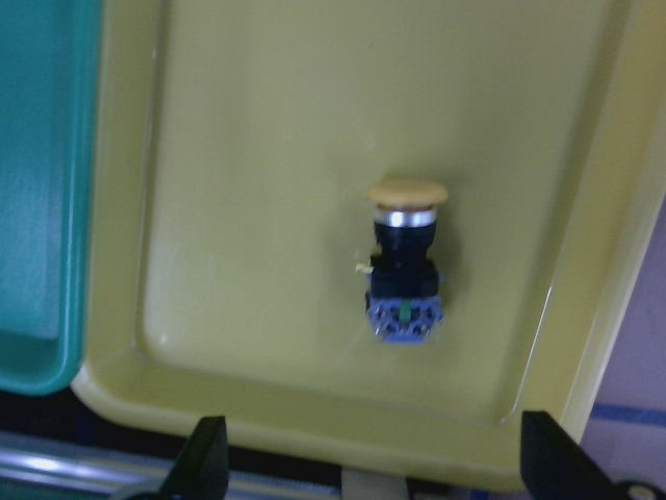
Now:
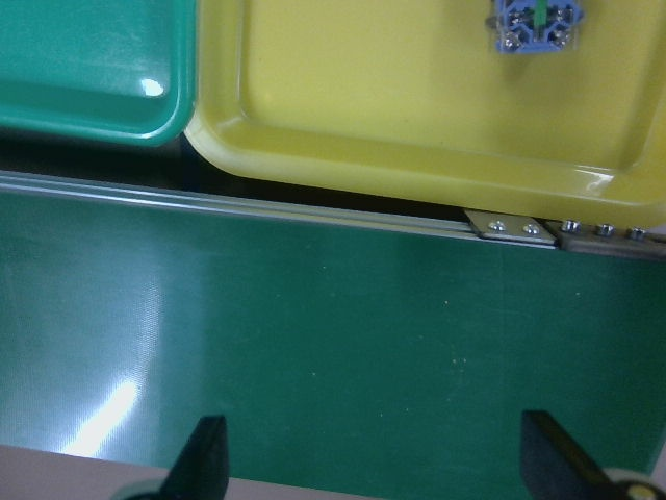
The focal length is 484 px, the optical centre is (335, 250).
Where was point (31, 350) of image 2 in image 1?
out of view
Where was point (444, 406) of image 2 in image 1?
out of view
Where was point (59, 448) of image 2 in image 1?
out of view
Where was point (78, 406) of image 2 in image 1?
out of view
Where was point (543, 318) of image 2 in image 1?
out of view
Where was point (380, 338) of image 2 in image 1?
out of view
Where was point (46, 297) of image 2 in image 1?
out of view
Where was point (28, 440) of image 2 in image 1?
out of view
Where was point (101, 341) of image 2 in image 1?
out of view
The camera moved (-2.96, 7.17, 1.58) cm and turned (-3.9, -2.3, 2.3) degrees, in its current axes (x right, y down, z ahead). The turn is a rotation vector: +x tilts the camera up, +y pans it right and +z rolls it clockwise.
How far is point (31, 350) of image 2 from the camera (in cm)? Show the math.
Match in image 1: out of view, so can't triangulate
Depth by eye ≈ 24.6 cm
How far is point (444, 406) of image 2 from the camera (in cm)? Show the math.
Match in image 1: out of view, so can't triangulate
Depth by eye ≈ 23.6 cm
